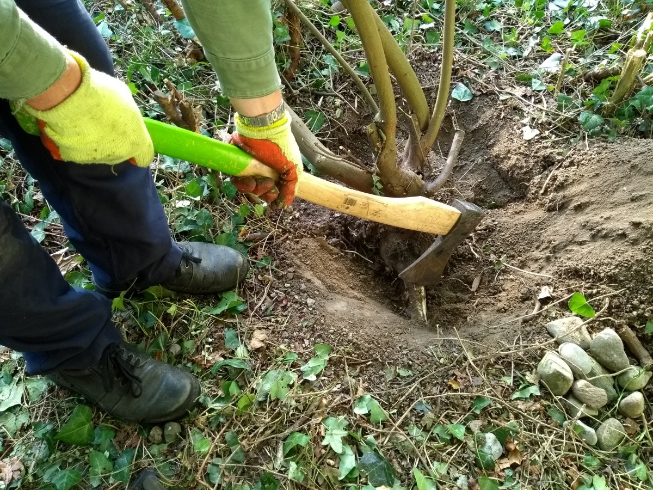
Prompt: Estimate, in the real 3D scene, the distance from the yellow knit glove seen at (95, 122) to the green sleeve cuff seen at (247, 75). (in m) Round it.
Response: approximately 0.21 meters

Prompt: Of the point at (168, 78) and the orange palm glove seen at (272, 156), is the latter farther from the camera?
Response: no

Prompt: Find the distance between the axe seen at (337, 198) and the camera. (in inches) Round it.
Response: approximately 38 inches

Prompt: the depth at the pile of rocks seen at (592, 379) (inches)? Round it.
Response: approximately 38 inches

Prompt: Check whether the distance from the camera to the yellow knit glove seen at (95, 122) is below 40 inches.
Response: yes

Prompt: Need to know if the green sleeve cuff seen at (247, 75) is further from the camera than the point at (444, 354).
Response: no

